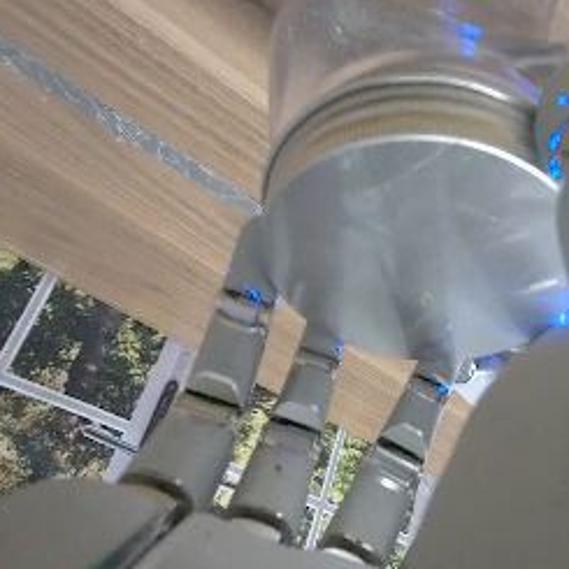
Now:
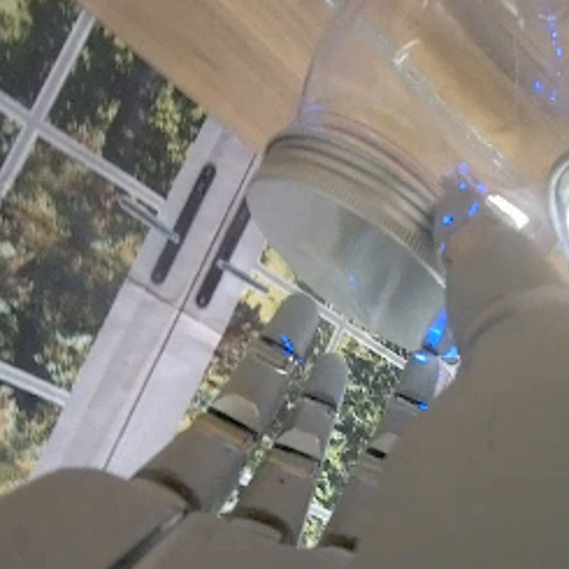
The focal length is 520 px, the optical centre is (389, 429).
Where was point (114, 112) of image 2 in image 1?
[77, 352]
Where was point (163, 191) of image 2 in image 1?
[127, 413]
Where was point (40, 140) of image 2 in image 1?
[2, 389]
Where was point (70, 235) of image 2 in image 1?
[31, 473]
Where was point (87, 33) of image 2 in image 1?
[49, 291]
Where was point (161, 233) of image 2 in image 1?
[126, 452]
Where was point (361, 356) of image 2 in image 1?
hidden
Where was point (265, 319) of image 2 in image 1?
hidden
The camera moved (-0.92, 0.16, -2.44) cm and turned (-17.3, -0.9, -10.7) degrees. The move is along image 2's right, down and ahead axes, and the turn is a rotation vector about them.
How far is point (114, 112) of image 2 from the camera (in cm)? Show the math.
Same point in image 1: (77, 352)
Lens distortion: small, but non-square pixels can throw off triangulation
Estimated depth ≈ 47.6 cm
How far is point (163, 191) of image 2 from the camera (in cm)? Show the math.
Same point in image 1: (127, 413)
Lens distortion: small, but non-square pixels can throw off triangulation
Estimated depth ≈ 50.1 cm
